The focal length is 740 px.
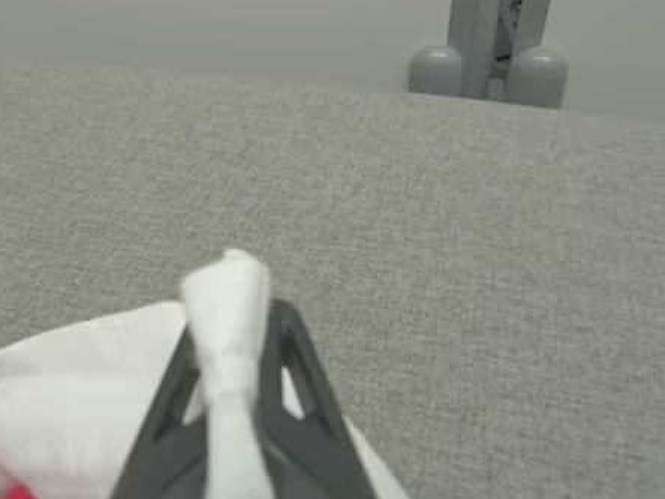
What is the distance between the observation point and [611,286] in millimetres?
208

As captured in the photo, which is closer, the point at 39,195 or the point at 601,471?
the point at 601,471

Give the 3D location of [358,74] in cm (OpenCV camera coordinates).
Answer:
(1.8, -13.7, 58.6)

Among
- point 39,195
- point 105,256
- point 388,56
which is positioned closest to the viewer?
point 105,256

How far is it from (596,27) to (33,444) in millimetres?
513

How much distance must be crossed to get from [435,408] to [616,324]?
0.056 metres

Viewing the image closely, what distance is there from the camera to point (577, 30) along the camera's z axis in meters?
0.542

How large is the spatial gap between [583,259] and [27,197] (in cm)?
17.0

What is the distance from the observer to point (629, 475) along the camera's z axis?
0.539 ft

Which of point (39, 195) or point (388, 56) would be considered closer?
point (39, 195)

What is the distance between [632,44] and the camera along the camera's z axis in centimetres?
54.1

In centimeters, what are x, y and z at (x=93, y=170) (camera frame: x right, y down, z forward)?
(-8.2, -2.7, 24.4)

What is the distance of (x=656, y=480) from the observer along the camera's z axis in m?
0.164

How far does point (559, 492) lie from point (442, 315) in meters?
0.053

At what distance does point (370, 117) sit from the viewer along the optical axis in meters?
0.282

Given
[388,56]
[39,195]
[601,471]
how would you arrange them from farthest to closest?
1. [388,56]
2. [39,195]
3. [601,471]

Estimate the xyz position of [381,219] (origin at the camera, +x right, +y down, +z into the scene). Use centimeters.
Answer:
(1.4, -0.9, 22.7)

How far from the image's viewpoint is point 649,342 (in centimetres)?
19.4

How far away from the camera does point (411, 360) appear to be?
184 millimetres

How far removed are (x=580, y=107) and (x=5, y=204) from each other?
0.465m

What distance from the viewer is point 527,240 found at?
22.2cm

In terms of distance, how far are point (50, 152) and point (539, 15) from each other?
399mm
